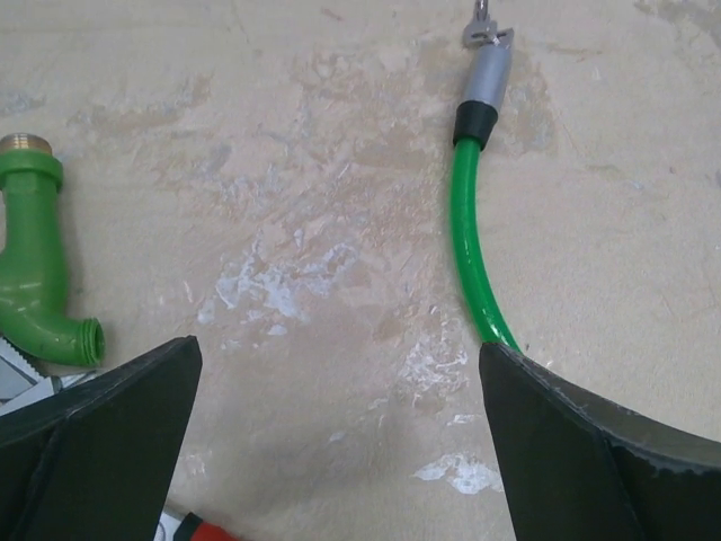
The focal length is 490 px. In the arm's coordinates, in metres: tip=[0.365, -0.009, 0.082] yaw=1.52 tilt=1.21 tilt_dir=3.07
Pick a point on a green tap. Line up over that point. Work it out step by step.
Green tap: pixel (18, 277)
Spot straight below the gripper: (332, 385)
Error right in the image: about -0.126 m
Error up in the image: about 0.037 m
Image right, in the arm's axes = (cos(yaw), sin(yaw)) = (cos(1.52), sin(1.52)) = (0.051, 0.999)
Image up, in the arm's axes = (-sin(yaw), cos(yaw)) = (-0.999, 0.051)
Move = error right * image right + error up * image up = -0.126 * (0.051, 0.999) + 0.037 * (-0.999, 0.051) = (-0.043, -0.124) m
New position = tip + move = (0.365, -0.009) + (-0.043, -0.124) = (0.322, -0.133) m
Distance to move = sqrt((-0.043)^2 + (-0.124)^2) = 0.131 m
Lined up to begin with (within 0.02 m)? 0.131 >= 0.02, so no
